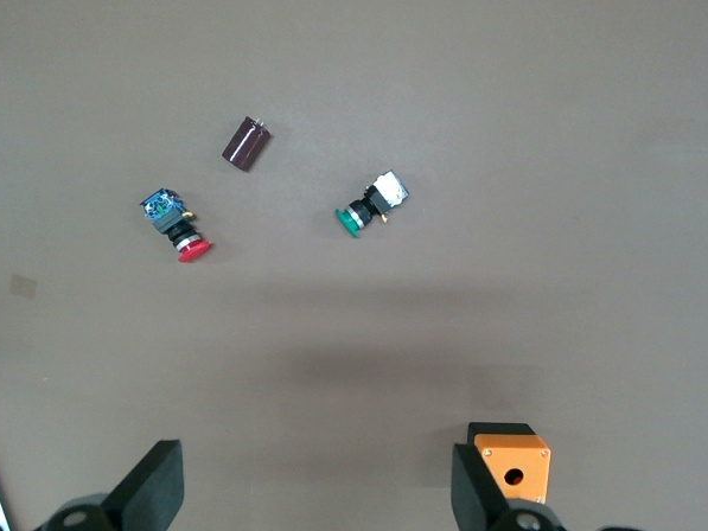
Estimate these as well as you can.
Once the picture is rotated 180 degrees, which would have the larger top-origin y pixel value, the dark purple cylinder near (247,142) or the red cap near (195,249)?
Answer: the dark purple cylinder
If the gripper pulled the red cap near (195,249) sideways toward itself, which way would the red cap near (195,249) slide, left or right, from the camera's view?
Answer: right
To bring the red cap near (195,249) and the gripper together by moving only the gripper, which way should it go in the camera view: left or right?
Answer: left
